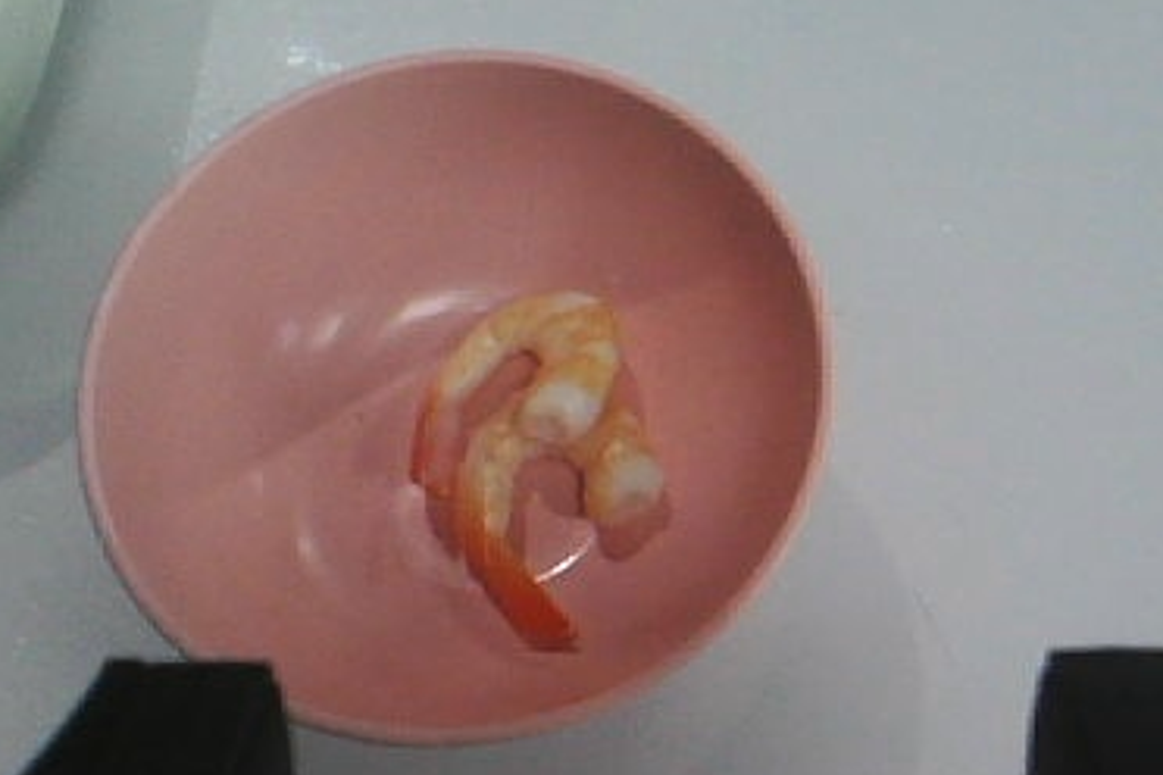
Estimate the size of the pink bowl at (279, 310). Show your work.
Actual span ~ 13.3 cm
Edge pixels: (82, 398), (826, 398)
Span in pixels = 826 - 82 = 744 px
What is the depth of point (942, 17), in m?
0.388
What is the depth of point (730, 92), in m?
0.378
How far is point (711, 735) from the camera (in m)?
0.310
